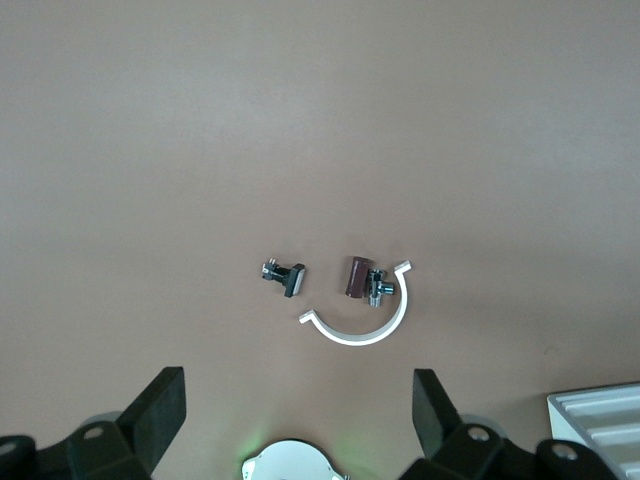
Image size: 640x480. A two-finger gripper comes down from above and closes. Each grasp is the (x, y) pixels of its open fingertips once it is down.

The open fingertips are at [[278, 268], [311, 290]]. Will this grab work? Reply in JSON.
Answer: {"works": false, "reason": "finger_hits_object"}

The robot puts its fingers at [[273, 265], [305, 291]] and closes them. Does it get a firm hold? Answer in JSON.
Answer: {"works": false, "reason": "finger_hits_object"}

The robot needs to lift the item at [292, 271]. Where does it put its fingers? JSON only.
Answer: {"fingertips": [[285, 304], [295, 252]]}

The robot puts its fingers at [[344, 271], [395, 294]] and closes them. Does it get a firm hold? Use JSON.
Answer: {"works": true}

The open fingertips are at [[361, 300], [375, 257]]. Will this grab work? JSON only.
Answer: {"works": true}

